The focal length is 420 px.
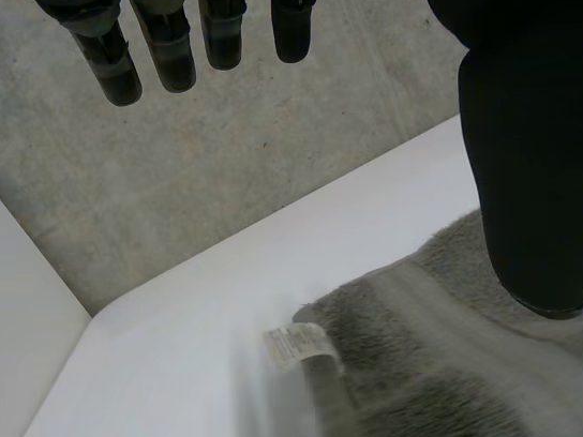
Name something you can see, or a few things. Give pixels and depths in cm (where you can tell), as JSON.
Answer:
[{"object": "towel", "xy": [468, 391], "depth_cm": 20.1}, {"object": "white tag", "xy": [299, 345]}]

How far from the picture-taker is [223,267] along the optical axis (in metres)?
0.546

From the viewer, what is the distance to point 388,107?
656 mm

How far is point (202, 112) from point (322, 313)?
390mm

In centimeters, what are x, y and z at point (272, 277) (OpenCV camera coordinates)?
(-1.9, 6.2, 44.1)

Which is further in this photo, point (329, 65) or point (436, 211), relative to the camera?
point (329, 65)

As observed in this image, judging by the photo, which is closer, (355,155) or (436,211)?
(436,211)

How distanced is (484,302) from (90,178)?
1.797 ft

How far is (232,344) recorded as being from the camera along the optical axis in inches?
14.11

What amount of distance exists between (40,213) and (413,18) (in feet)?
2.025

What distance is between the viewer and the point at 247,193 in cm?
65.1

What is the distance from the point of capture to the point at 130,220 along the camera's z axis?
632mm

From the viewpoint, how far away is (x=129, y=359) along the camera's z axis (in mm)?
435

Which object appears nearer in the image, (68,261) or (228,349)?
(228,349)

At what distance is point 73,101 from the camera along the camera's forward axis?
0.580m

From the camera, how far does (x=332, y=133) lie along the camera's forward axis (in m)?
0.651

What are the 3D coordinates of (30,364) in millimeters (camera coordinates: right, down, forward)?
(-285, 160, 467)

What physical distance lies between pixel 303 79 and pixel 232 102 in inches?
4.37
